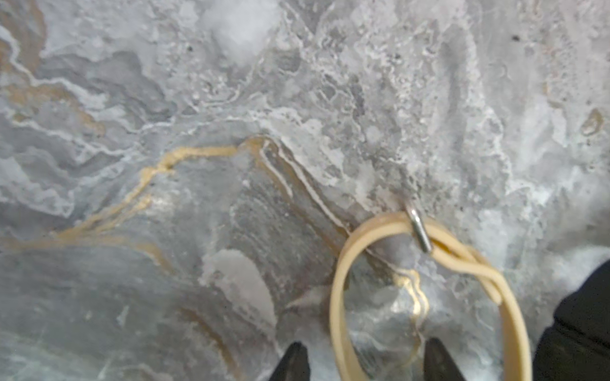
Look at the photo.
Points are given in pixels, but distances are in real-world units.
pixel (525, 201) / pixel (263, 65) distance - 8.9 cm
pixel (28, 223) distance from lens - 9.6 cm
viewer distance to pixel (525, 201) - 10.0 cm
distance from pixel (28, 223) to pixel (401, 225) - 9.2 cm
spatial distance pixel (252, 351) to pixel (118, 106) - 7.2 cm
